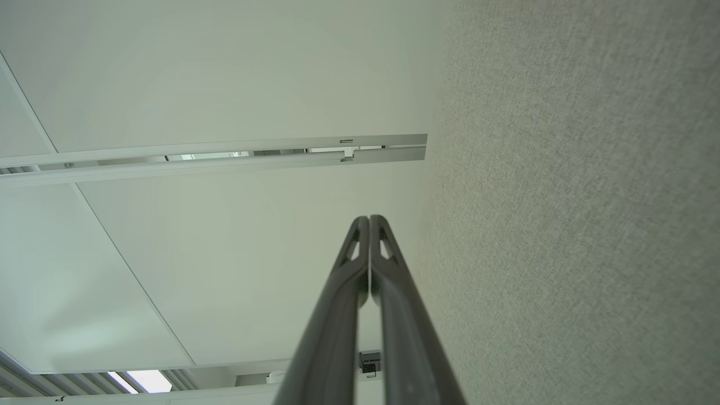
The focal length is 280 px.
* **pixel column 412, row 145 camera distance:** 78.4 cm
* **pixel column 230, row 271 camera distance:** 99.2 cm
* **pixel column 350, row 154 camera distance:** 78.7 cm
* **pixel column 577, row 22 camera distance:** 14.1 cm
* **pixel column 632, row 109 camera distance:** 11.8 cm
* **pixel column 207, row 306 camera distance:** 107.9 cm
